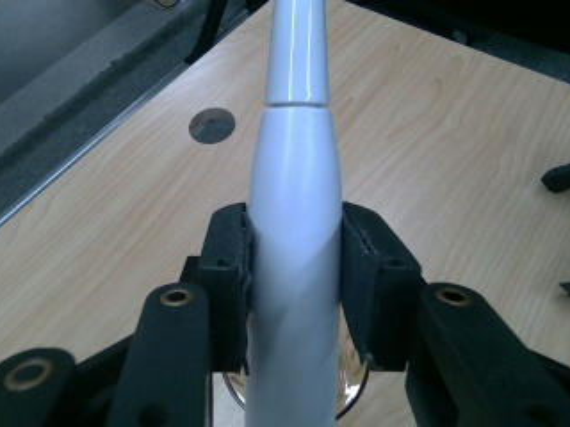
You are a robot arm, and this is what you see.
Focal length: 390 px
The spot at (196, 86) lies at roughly 0.429 m from the camera.
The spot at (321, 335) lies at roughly 0.095 m from the camera.
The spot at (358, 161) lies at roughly 0.372 m from the camera.
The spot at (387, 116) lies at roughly 0.396 m from the camera.
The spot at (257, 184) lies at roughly 0.094 m from the camera.
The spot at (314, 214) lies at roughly 0.091 m from the camera.
